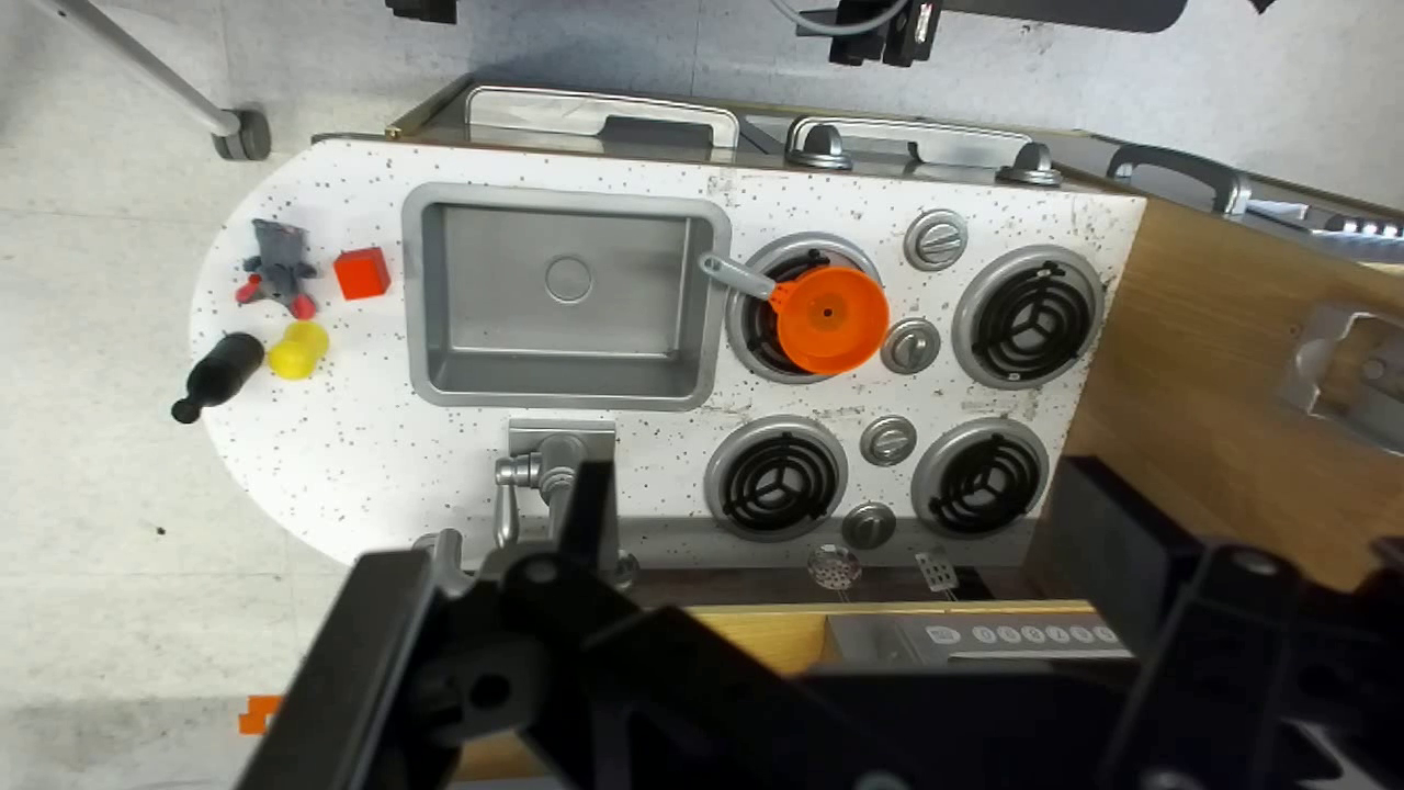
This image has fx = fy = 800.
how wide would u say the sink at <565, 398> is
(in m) About 0.250 m
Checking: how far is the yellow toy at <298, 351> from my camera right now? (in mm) About 607 mm
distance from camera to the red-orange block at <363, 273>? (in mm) About 583 mm
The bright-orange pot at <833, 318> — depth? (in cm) About 64.5 cm
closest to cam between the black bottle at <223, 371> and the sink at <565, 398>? The black bottle
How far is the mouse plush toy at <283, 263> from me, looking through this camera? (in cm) About 57.5 cm
